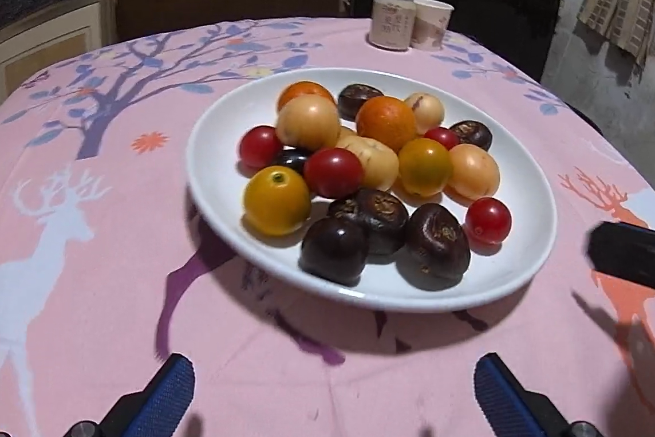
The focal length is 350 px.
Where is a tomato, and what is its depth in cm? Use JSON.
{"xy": [333, 172], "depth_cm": 17.9}
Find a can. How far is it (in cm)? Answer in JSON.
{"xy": [394, 8], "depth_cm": 41.2}
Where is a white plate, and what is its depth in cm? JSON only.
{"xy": [216, 182], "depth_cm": 20.2}
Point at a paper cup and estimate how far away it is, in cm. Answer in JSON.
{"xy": [431, 14], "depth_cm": 43.2}
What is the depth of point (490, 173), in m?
0.221
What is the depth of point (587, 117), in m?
1.234
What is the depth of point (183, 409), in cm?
10.0
